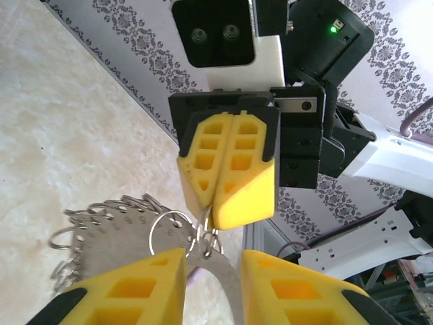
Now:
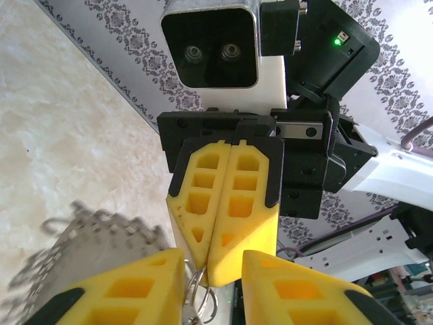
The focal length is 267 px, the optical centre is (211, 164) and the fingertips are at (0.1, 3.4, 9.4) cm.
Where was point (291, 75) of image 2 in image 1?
[291, 61]
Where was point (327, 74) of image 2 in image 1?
[325, 61]
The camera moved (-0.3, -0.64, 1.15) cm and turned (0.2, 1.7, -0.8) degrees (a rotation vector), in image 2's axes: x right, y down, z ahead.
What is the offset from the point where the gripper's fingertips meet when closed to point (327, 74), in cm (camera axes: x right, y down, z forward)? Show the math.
Match in image 1: (325, 61)
Lens distortion: small
Without the rotation = (325, 61) rotated by (-0.2, -1.7, 0.8) degrees = (317, 65)
Disparity in x = 317 − 327 = -10 px
Pixels from centre = 317 − 211 = 106 px
Depth = (focal length × move right − pixels from centre × move ahead) / disparity = (267 × (-0.3) − 106 × 1.15) / (-10) = (-80.1 − 121.9) / (-10) = -202 / (-10) = 20.2 cm
Right of the camera = (x − centre x) × depth / focal length = (327 − 211) × 20.2 / 267 = 8.8 cm
Down from the camera = (y − centre y) × depth / focal length = (74 − 164) × 20.2 / 267 = -6.8 cm
From the fingertips = (right, down, depth) − fingertips = (8.8, -6.8, 20.2) − (0.1, 3.4, 9.4) = (8.7, -10.2, 10.8) cm
Would closing now pinch that exact spot? no
